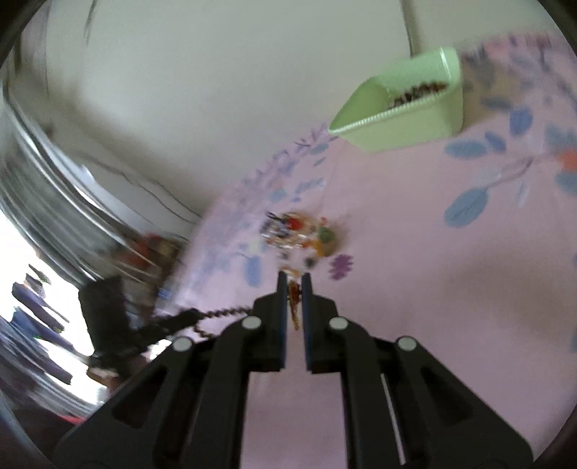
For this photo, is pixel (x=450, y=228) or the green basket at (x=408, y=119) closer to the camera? pixel (x=450, y=228)
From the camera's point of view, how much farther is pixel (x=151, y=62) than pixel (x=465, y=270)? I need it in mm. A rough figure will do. 226
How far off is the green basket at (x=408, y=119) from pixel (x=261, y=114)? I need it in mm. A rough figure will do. 343
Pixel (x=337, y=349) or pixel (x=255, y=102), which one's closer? pixel (x=337, y=349)
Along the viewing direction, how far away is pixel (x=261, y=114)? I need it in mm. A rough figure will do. 427
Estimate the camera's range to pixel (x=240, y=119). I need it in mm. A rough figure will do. 451
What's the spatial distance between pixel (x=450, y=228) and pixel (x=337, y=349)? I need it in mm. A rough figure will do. 116
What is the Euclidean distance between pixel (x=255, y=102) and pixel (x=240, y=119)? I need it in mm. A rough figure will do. 65
